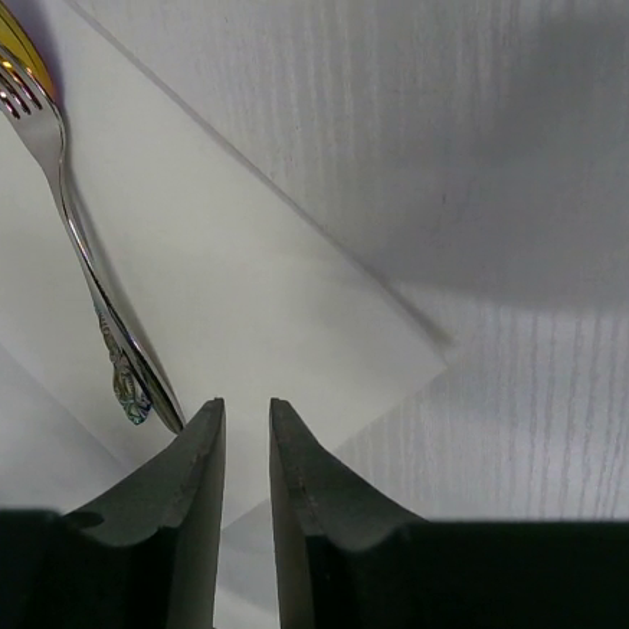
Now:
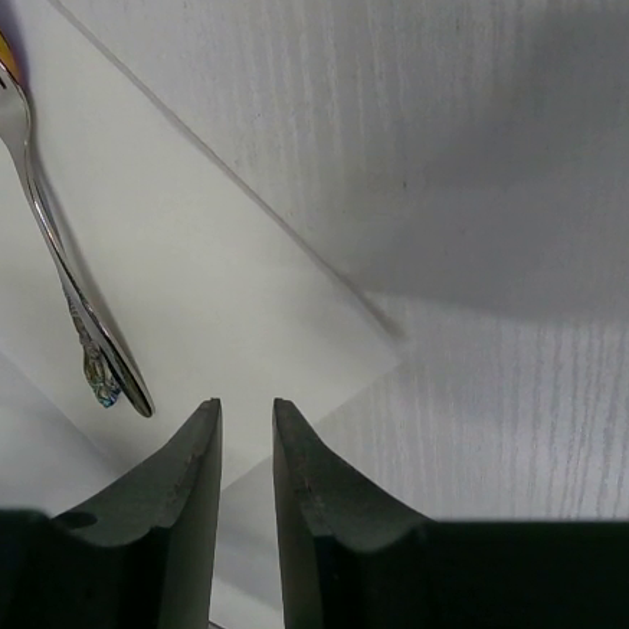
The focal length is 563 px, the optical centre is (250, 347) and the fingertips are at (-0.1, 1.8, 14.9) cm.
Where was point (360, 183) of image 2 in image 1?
[398, 196]
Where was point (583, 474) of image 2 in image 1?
[617, 484]
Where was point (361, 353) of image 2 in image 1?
[398, 361]
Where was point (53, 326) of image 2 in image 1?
[82, 341]
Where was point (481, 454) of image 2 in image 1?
[512, 463]
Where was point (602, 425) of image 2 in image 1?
out of view
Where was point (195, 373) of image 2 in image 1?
[224, 385]
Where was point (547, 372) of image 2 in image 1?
[584, 382]
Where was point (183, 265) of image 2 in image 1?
[219, 278]
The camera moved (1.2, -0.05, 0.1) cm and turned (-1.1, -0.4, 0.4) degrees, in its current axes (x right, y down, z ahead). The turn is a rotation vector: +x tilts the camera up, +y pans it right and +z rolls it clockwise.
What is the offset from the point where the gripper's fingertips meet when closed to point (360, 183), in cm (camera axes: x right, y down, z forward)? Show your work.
Match in image 1: (398, 196)
Lens distortion: small
Without the rotation = (398, 196) rotated by (1.1, 0.4, -0.4) degrees = (402, 183)
Disparity in x = 402 − 360 = 42 px
Pixels from centre = 402 − 250 = 152 px
Depth = (focal length × move right − pixels from centre × move ahead) ÷ disparity = (563 × 1.2 − 152 × 0.1) ÷ 42 = (675.6 − 15.2) ÷ 42 = 660.4 ÷ 42 = 15.7 cm
Right of the camera = (x − centre x) × depth ÷ focal length = (360 − 250) × 15.7 ÷ 563 = 3.1 cm
Down from the camera = (y − centre y) × depth ÷ focal length = (183 − 347) × 15.7 ÷ 563 = -4.6 cm
From the fingertips = (right, down, depth) − fingertips = (3.1, -4.6, 15.7) − (-0.1, 1.8, 14.9) = (3.2, -6.4, 0.8) cm
Between the fingers? no
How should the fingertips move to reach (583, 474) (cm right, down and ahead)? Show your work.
Match in image 1: (617, 484)
Lens distortion: small
Without the rotation = (617, 484) rotated by (1.1, 0.4, -0.4) degrees = (622, 471)
Disparity in x = 622 − 583 = 39 px
Pixels from centre = 622 − 250 = 372 px
Depth = (focal length × move right − pixels from centre × move ahead) ÷ disparity = (563 × 1.2 − 372 × 0.1) ÷ 39 = (675.6 − 37.2) ÷ 39 = 638.4 ÷ 39 = 16.4 cm
Right of the camera = (x − centre x) × depth ÷ focal length = (583 − 250) × 16.4 ÷ 563 = 9.7 cm
Down from the camera = (y − centre y) × depth ÷ focal length = (474 − 347) × 16.4 ÷ 563 = 3.7 cm
From the fingertips = (right, down, depth) − fingertips = (9.7, 3.7, 16.4) − (-0.1, 1.8, 14.9) = (9.8, 1.9, 1.5) cm
Between the fingers? no
